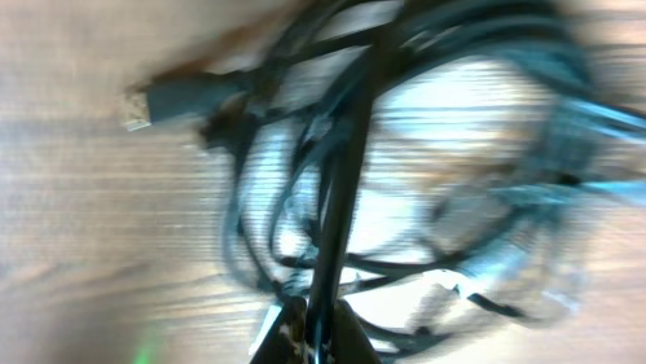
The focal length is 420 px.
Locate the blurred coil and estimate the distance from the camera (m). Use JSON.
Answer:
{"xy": [425, 156], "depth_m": 0.162}

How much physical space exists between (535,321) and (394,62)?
0.609 ft

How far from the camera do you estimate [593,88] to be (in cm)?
13.9

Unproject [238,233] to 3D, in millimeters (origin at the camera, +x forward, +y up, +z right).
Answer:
(198, -24, -39)

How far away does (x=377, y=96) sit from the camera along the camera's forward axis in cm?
14.5

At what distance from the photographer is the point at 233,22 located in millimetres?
132

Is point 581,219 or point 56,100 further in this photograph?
point 581,219

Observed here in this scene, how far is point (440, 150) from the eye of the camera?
6.30 inches

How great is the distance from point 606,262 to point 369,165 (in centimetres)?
13.1

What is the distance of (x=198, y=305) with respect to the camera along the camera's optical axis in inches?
9.70

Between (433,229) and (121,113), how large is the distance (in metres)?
0.138

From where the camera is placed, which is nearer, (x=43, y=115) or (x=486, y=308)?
(x=43, y=115)

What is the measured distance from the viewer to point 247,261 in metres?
0.214

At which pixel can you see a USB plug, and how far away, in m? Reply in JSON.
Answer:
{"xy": [161, 101], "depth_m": 0.153}

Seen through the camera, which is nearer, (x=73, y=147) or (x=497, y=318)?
(x=73, y=147)

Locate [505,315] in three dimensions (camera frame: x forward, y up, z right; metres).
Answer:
(0.236, -0.074, 0.102)

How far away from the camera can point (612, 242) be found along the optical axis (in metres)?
0.192

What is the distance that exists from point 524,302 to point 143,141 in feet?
0.679

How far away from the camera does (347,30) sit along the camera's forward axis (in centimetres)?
12.9
